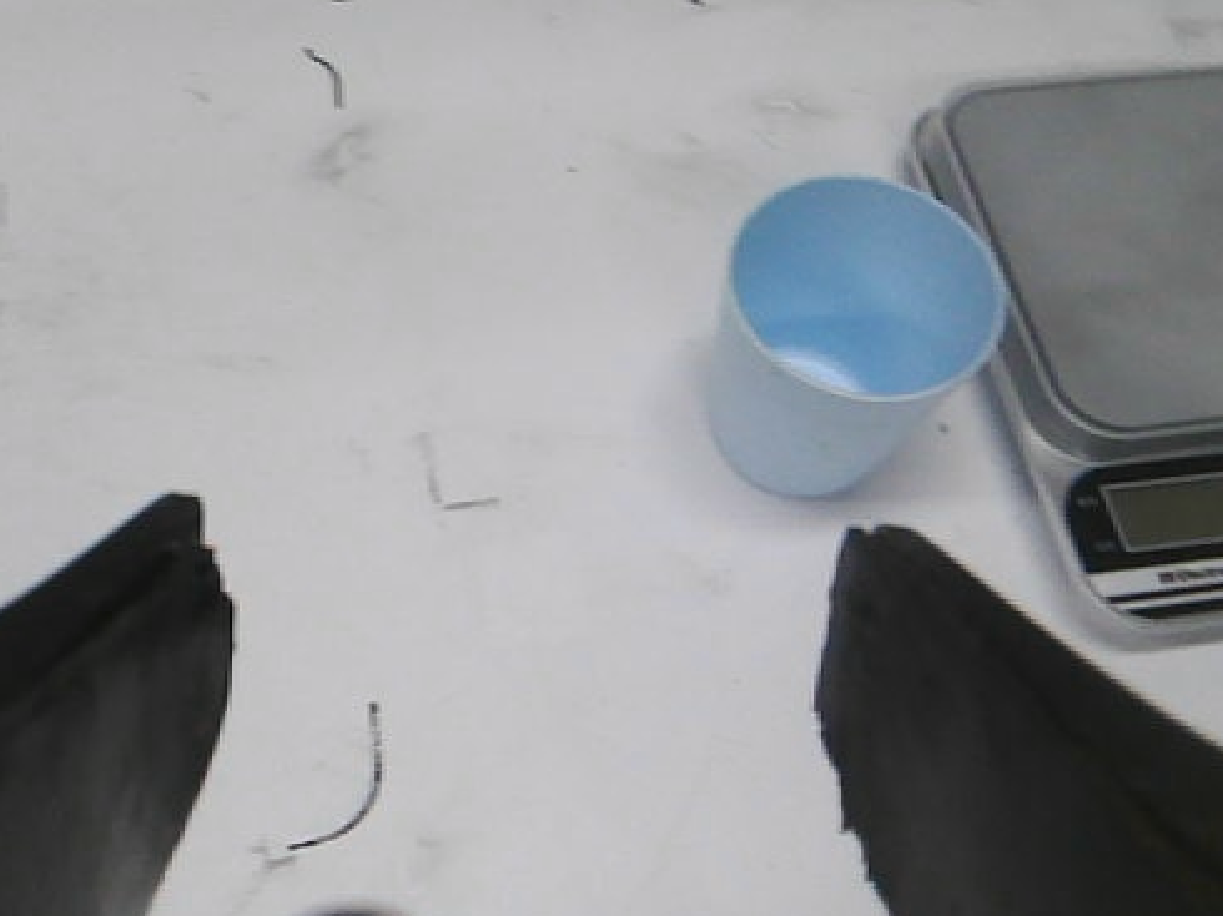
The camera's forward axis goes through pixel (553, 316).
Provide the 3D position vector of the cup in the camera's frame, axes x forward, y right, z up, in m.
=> (0.391, 0.100, 0.006)
